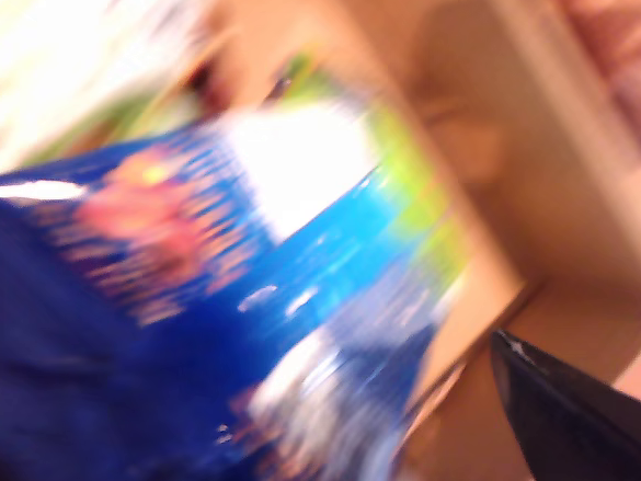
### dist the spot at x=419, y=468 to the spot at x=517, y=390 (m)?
0.095 meters

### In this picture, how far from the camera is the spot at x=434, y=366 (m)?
0.199 meters

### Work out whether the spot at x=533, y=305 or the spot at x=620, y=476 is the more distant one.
The spot at x=533, y=305

